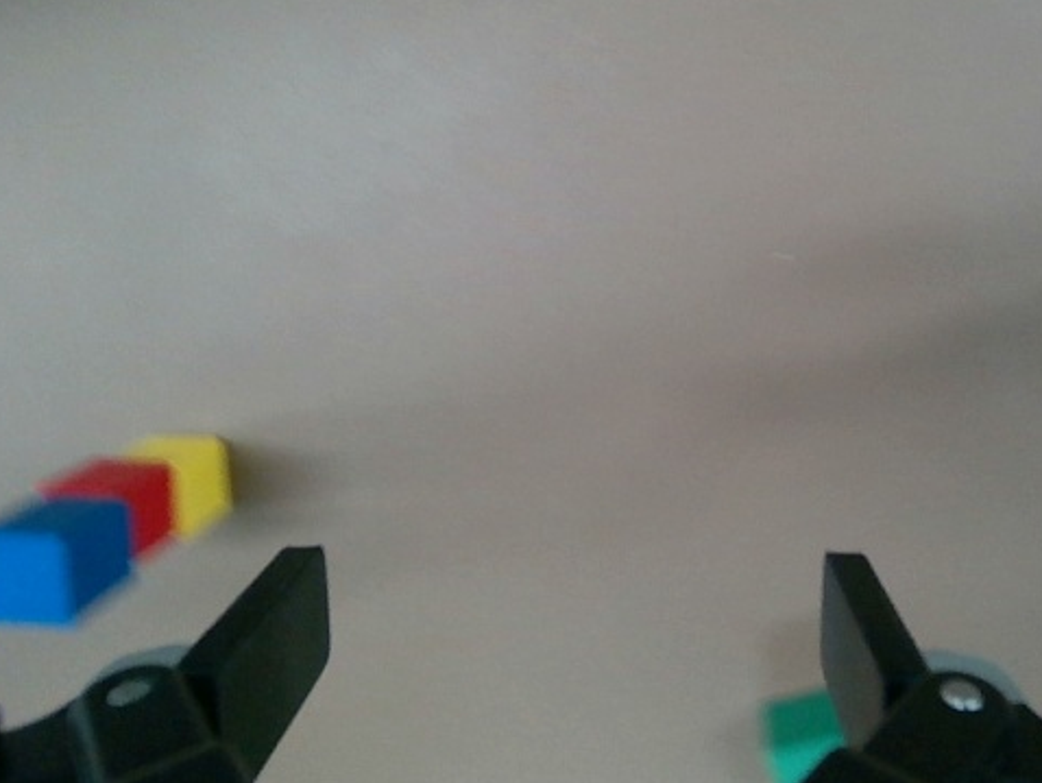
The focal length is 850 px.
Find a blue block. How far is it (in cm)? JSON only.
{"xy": [46, 559], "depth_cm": 41.4}
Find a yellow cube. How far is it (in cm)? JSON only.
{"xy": [195, 459], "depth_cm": 53.4}
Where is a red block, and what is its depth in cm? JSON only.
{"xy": [138, 483], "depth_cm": 48.1}
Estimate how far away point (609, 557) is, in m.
0.55
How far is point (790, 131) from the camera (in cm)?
50.5
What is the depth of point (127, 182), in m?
0.54
